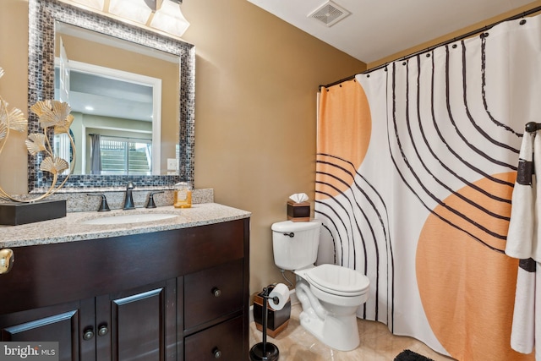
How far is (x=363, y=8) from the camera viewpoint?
1.84 meters

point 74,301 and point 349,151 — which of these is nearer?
point 74,301

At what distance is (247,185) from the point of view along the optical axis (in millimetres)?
1863

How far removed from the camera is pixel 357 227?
2.01 m

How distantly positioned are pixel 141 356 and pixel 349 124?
6.61ft

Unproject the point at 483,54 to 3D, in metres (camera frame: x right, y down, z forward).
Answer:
(1.24, -0.74, 1.42)

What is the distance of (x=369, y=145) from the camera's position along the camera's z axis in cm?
195

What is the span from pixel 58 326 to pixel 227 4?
2.01 meters

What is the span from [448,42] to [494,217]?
111 cm

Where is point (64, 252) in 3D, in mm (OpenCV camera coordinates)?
(-678, 237, 800)

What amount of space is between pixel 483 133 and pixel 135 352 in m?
2.07

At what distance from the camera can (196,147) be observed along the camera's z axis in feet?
5.27

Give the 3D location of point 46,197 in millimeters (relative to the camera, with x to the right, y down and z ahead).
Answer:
(-1046, 79, 1131)

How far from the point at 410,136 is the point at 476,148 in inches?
15.2

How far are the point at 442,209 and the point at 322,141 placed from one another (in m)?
1.08

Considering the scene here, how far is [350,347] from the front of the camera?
162cm

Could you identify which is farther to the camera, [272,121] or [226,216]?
[272,121]

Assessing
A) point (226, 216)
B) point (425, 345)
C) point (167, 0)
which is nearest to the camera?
point (226, 216)

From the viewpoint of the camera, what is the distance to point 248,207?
188 cm

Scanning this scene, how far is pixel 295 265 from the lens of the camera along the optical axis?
194 centimetres

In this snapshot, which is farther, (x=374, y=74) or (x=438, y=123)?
(x=374, y=74)

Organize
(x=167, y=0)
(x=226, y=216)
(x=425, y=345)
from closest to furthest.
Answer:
(x=226, y=216), (x=167, y=0), (x=425, y=345)

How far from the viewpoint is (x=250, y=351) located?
152 cm
